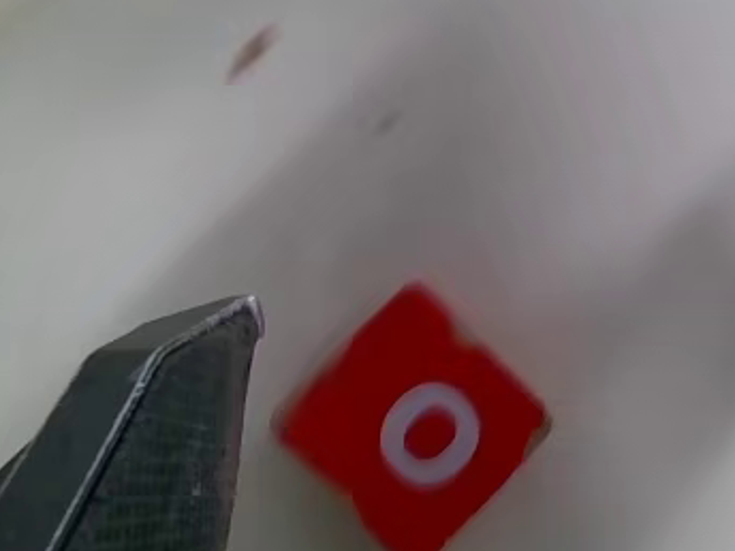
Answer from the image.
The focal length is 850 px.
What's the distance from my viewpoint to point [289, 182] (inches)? 5.3 inches.
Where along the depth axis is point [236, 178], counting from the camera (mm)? 135 millimeters.
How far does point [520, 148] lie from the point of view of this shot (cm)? 13.6 centimeters.
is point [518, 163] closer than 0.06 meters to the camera No.
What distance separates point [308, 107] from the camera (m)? 0.137 meters.
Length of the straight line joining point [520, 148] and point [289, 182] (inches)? 1.5 inches.
